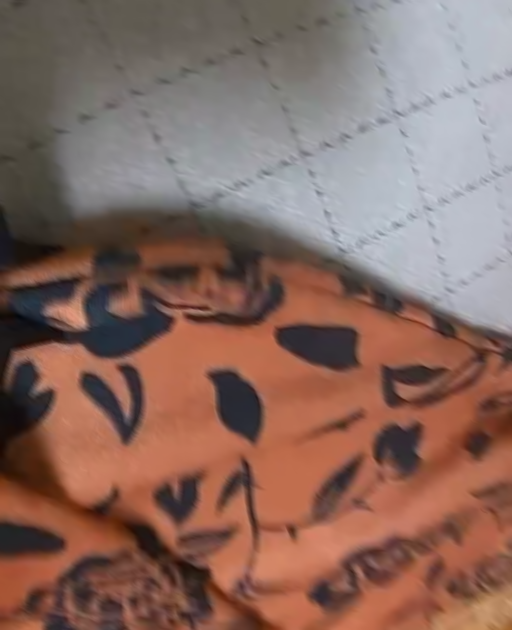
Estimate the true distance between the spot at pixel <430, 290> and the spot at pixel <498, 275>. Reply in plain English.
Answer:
The actual distance between the spot at pixel <430, 290> and the spot at pixel <498, 275> is close to 0.040m.
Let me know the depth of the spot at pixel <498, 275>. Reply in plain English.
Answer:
The z-distance from the camera to the spot at pixel <498, 275> is 0.205m.
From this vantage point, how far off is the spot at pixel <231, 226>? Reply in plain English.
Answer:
The spot at pixel <231, 226> is at a depth of 0.155m.
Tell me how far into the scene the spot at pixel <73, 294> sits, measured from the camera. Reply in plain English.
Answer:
The distance between the lens and the spot at pixel <73, 294> is 0.106m.
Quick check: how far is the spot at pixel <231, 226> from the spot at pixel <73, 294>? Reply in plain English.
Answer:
In the real scene, the spot at pixel <231, 226> and the spot at pixel <73, 294> are separated by 0.062m, point to point.
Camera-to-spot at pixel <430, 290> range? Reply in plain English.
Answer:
Seen from the camera, the spot at pixel <430, 290> lies at a depth of 0.192m.
